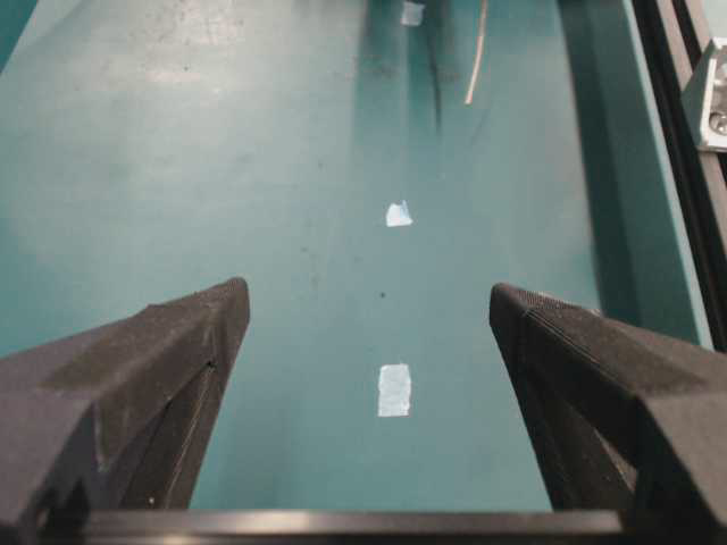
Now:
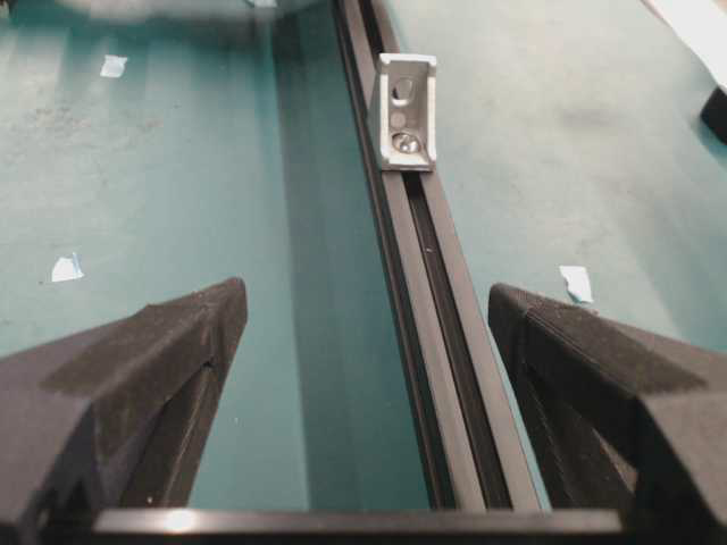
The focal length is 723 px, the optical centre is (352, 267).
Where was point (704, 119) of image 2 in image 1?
out of view
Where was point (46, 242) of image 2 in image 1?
[375, 184]
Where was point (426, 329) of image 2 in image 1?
out of view
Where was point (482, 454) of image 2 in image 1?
out of view
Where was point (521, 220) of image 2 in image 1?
out of view
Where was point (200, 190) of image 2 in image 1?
[502, 142]
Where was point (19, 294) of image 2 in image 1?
[360, 231]
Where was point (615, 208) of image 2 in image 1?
out of view
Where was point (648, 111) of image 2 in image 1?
out of view
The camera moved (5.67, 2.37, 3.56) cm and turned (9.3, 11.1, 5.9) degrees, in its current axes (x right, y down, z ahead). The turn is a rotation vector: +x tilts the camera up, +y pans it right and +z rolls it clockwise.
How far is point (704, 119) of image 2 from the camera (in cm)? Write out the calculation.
Same point in image 1: out of view, so can't triangulate
Depth ≈ 35.8 cm
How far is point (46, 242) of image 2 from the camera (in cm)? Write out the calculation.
Same point in image 1: (375, 184)
Lens distortion: small
With the camera's turn undone = (375, 184) rotated by (-9.3, -11.1, -5.9) degrees = (231, 307)
Shift in x = 231 − 46 = 185 px
Pixels from centre = 231 − 352 = -121 px
Depth = (focal length × move right − pixels from centre × move ahead) ÷ shift = (723 × 5.67 − (-121) × 3.56) ÷ 185 = (4099.41 − (-430.76)) ÷ 185 = 4530.17 ÷ 185 = 24.5 cm
